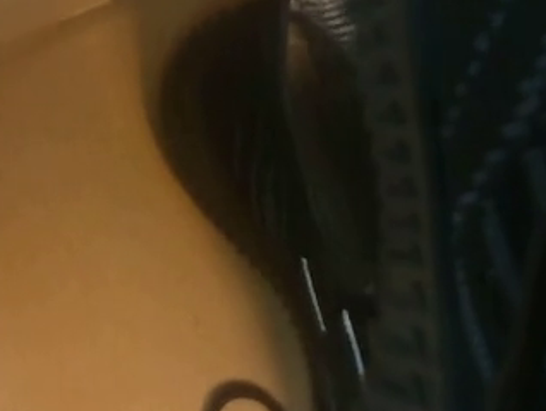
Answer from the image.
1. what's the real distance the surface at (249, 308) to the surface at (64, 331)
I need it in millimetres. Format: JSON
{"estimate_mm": 70}
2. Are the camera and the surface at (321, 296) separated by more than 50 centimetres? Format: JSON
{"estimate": false}
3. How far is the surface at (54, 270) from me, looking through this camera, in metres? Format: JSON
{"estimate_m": 0.370}
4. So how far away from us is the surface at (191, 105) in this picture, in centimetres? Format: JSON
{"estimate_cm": 37.3}
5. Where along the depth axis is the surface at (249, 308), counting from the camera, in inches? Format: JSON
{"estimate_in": 15.4}
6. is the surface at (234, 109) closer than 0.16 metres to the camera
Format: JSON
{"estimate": false}
